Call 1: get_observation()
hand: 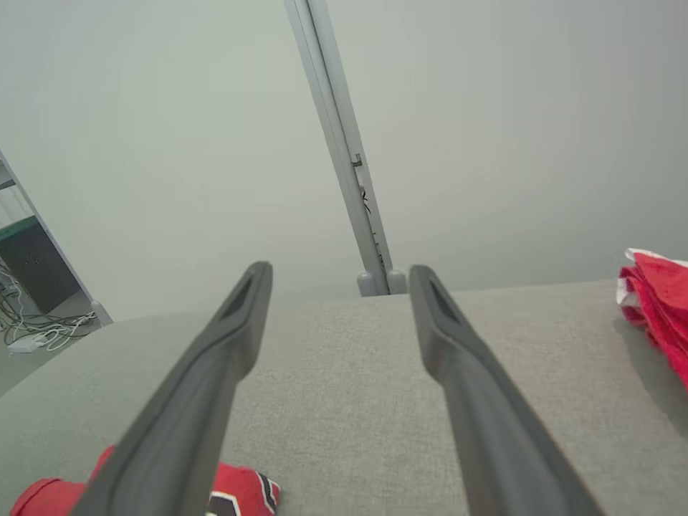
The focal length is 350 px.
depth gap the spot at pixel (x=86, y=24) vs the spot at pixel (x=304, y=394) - 40 cm
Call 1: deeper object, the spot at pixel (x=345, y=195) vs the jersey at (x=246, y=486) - The spot at pixel (x=345, y=195)
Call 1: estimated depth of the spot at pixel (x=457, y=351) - 8 cm
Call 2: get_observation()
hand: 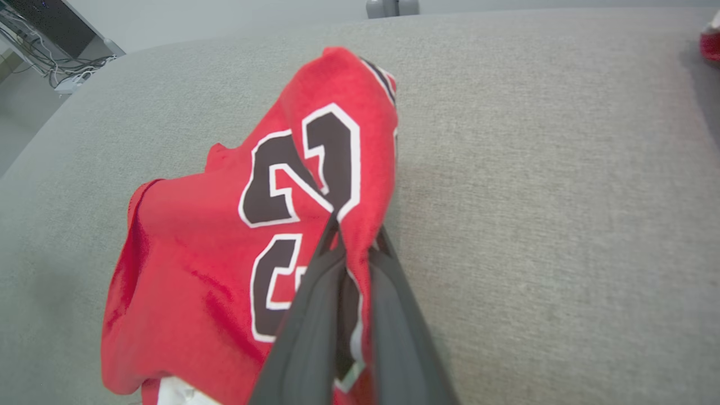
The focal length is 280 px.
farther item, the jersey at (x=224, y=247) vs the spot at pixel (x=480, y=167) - The spot at pixel (x=480, y=167)
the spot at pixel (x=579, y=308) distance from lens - 13 cm
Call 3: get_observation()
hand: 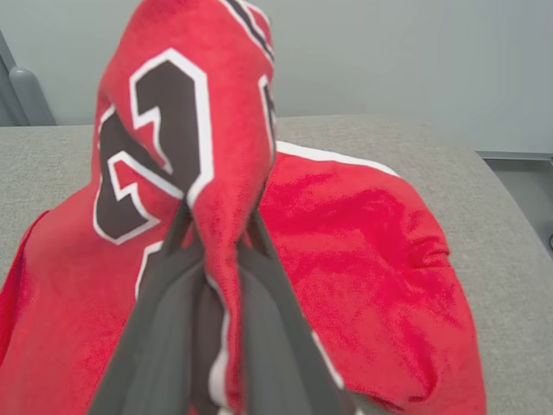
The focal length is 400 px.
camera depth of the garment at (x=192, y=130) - 8 cm
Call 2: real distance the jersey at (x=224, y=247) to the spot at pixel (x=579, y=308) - 18 cm
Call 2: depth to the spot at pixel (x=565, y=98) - 19 cm
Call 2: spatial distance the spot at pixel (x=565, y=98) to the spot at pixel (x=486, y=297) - 15 cm
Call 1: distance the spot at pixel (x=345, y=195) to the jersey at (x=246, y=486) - 59 cm
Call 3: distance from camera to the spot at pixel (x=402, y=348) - 21 cm
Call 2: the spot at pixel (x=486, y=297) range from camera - 14 cm
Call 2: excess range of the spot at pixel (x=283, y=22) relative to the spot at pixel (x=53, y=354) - 47 cm
